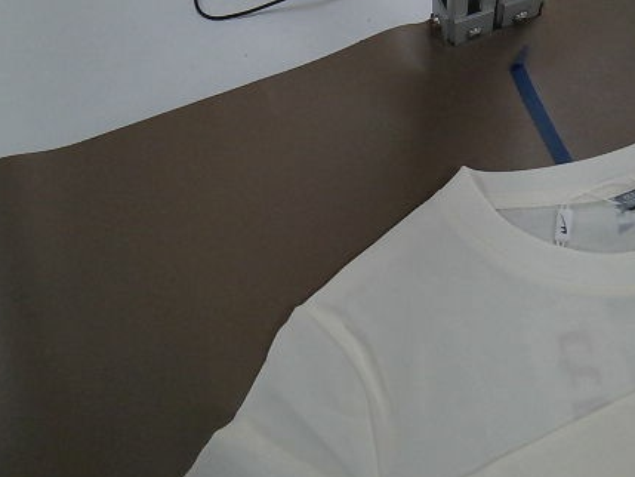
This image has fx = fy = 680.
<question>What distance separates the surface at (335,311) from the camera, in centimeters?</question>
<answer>About 39.4 centimeters.</answer>
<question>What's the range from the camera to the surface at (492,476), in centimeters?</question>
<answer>About 34.5 centimeters.</answer>
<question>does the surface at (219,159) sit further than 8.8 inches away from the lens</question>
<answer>Yes.</answer>
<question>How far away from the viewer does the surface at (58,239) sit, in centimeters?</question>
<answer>About 44.8 centimeters.</answer>
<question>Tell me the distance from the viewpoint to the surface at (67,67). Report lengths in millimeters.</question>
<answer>About 656 millimeters.</answer>
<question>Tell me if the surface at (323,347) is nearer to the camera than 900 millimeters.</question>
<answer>Yes.</answer>
